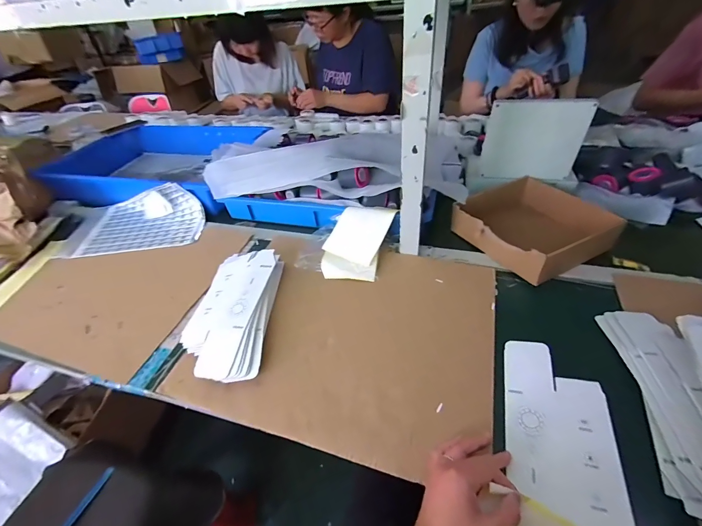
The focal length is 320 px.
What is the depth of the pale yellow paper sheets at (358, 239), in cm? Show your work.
Opposite edges: (324, 278), (396, 210)
Actual size ≈ 21.8 cm
Size in pixels = √((396 − 324)² + (278 − 210)²) = 99 px
Distance from the camera = focal length × actual size / size in pixels = 320 × 21.8 / 99 = 70.5 cm
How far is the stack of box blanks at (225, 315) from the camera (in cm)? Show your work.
Opposite edges: (254, 251), (223, 383)
Actual size ≈ 25.4 cm
Size in pixels = √((254 − 223)² + (383 − 251)²) = 136 px
Distance from the camera = focal length × actual size / size in pixels = 320 × 25.4 / 136 = 59.8 cm
